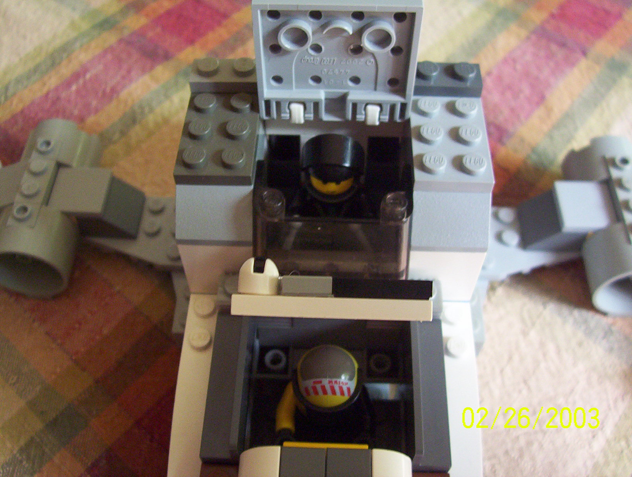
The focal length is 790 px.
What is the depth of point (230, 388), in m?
0.159
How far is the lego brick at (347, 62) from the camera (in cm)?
15.8
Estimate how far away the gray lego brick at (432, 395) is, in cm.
16.2
